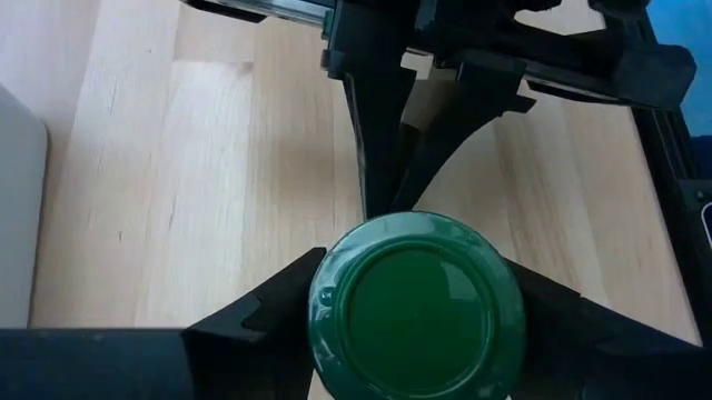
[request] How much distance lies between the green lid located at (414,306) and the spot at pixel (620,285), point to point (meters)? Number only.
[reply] 0.177
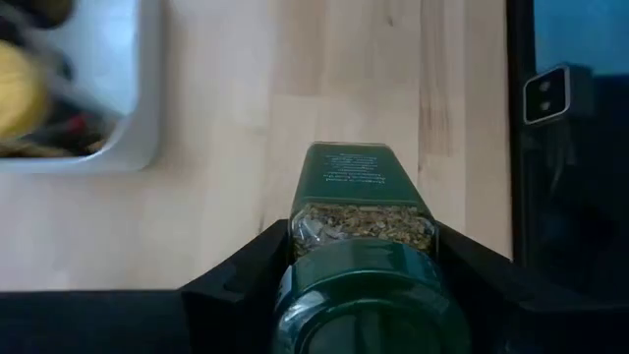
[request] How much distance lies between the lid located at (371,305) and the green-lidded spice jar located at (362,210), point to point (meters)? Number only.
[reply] 0.028
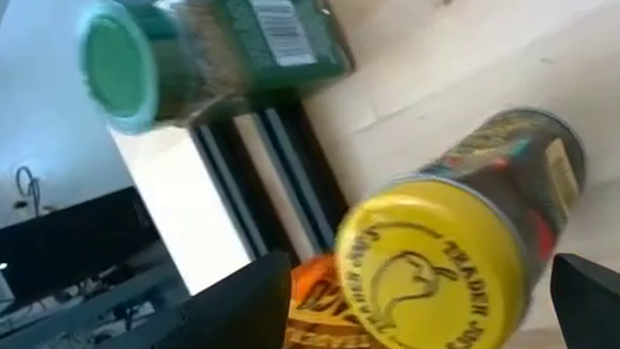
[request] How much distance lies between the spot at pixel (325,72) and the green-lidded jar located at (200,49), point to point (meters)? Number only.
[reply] 0.061
